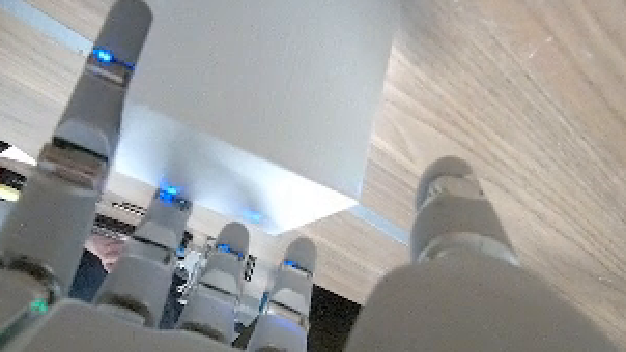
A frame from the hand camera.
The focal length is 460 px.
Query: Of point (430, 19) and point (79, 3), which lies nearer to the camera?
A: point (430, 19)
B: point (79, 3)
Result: A
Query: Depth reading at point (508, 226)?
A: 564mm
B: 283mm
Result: B
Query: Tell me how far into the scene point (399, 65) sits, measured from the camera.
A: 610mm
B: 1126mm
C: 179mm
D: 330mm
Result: C
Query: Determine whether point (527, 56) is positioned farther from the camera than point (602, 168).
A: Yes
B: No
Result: B
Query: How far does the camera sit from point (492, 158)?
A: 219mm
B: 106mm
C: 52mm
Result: A
